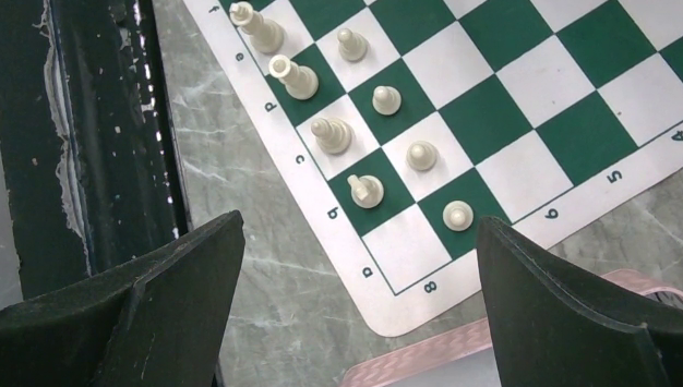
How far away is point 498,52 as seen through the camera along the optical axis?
24.8 centimetres

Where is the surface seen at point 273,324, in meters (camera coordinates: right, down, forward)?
(-0.039, 0.075, 0.280)

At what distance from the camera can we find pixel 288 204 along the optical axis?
279 mm

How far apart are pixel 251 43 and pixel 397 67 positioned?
8.7cm

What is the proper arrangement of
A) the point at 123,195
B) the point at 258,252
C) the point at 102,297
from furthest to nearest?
the point at 123,195, the point at 258,252, the point at 102,297

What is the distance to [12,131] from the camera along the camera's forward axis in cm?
32.6

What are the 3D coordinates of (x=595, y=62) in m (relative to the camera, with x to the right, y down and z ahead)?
(0.133, -0.069, 0.235)

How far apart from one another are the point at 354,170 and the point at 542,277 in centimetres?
18.2

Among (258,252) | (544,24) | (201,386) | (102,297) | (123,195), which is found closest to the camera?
(102,297)

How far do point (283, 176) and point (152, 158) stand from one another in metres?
0.09

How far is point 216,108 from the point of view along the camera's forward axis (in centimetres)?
29.3

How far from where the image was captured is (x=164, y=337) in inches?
3.94

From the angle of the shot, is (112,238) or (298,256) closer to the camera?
(298,256)

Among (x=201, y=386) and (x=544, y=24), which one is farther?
(x=544, y=24)

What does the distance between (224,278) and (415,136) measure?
0.507ft

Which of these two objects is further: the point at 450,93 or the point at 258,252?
the point at 258,252

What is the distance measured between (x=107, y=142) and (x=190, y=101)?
0.06 m

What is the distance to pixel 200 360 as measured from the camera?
0.392 feet

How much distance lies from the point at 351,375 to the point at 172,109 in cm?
19.1

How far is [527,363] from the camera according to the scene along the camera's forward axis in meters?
0.10

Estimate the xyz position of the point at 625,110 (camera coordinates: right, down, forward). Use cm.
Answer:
(14.7, -4.3, 23.1)

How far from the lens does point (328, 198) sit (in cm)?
27.1

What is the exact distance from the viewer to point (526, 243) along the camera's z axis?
11.4 cm
